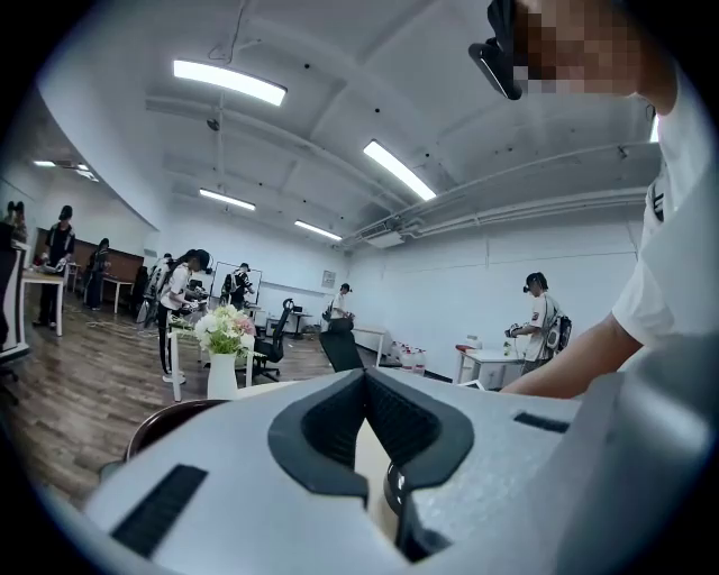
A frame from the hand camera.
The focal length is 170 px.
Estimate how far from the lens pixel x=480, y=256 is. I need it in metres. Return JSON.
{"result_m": 2.762}
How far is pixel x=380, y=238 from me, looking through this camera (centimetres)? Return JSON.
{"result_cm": 419.4}
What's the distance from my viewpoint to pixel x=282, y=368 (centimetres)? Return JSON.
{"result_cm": 251.0}
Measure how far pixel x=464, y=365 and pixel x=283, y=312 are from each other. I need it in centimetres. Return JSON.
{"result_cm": 255.3}
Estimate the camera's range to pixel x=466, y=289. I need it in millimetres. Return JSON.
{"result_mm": 2861}
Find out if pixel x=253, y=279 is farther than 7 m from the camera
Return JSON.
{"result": false}
